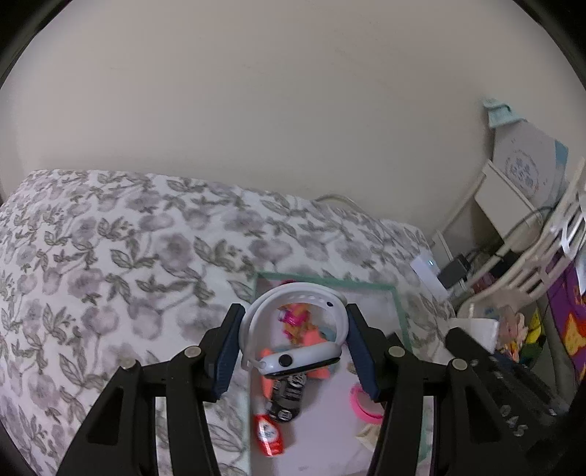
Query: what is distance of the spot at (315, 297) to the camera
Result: Looks like 12.4 cm.
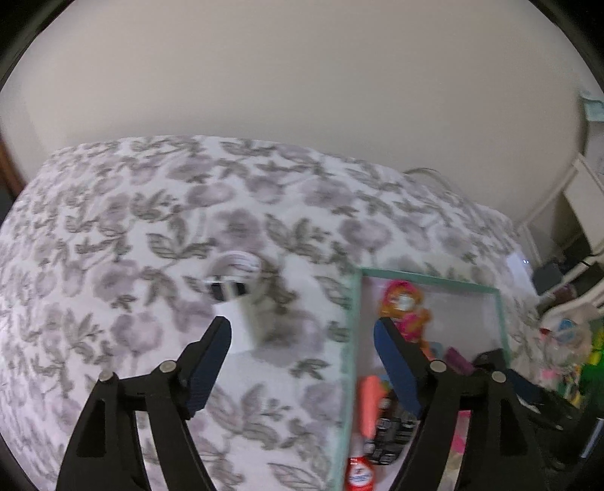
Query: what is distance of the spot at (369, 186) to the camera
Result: Looks like 33.3 cm.
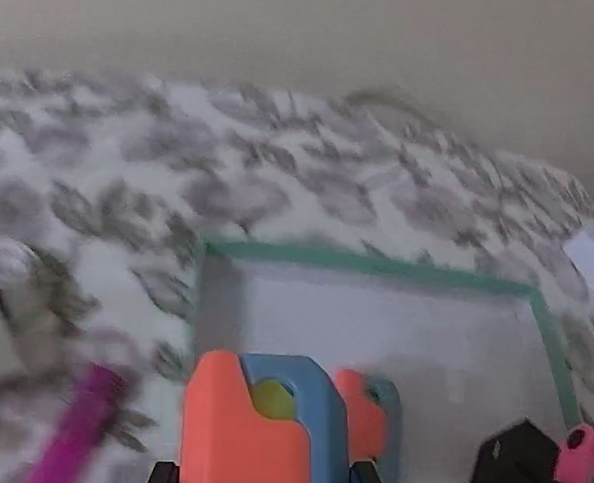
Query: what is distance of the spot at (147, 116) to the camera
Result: Looks like 37.2 cm.
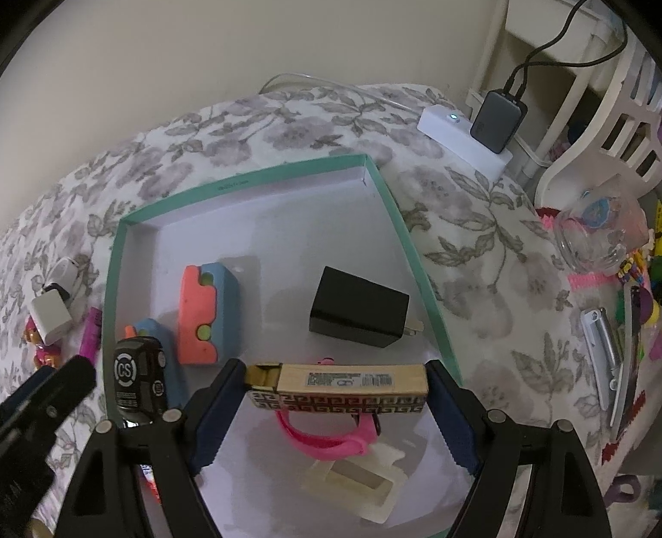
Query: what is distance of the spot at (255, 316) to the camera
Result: Looks like 17.5 cm.
